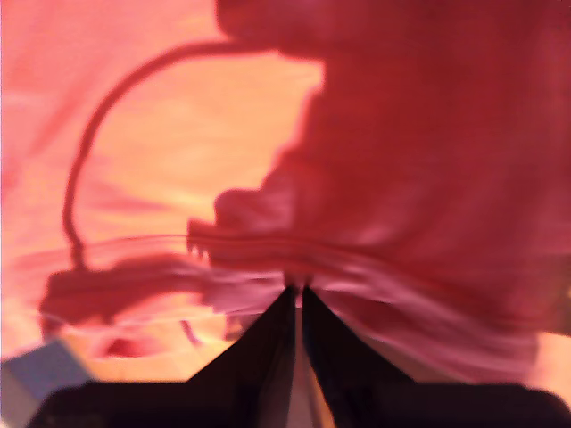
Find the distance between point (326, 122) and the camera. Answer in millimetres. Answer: approx. 119 millimetres
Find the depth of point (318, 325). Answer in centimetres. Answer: approx. 10.3 centimetres
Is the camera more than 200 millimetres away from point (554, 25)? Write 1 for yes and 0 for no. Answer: 0
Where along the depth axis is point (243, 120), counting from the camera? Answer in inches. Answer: approx. 5.0 inches
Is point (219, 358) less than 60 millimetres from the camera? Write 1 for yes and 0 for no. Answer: 0
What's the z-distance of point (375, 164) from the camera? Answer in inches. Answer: approx. 4.7 inches
